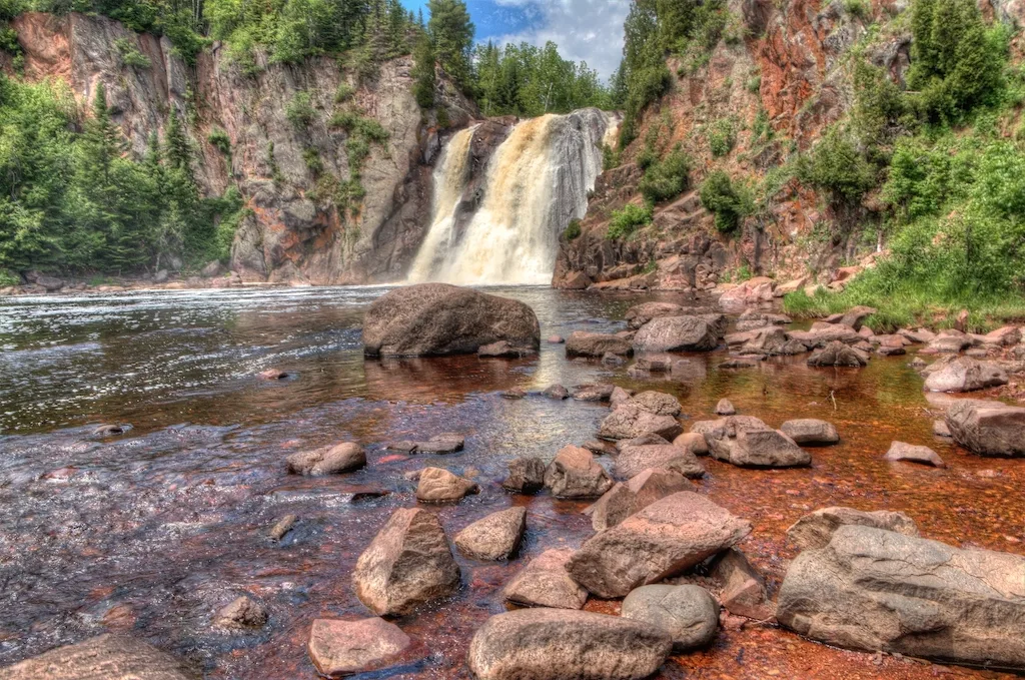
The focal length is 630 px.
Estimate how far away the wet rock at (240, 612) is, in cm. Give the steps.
Edges: (214, 617), (267, 614)
True span: about 33.7 cm
Apparent span = sqrt((267 - 214)^2 + (617 - 614)^2) = 53 px
Distance from the camera = focal length * true span / apparent span = 630 * 33.7 / 53 = 400.6 cm
